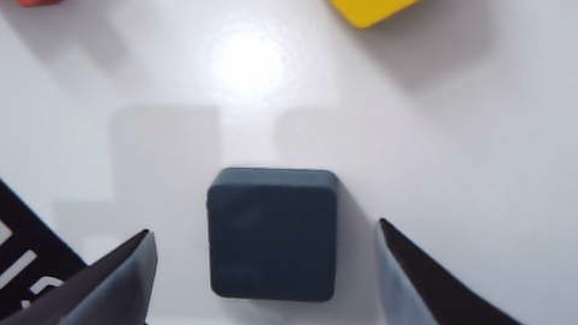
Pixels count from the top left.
Edge to edge, the cube spans 3.2 centimeters.
Seen from the camera, the white worktop lies at a depth of 13.7 centimeters.
The picture puts the cube at a depth of 13.5 centimeters.
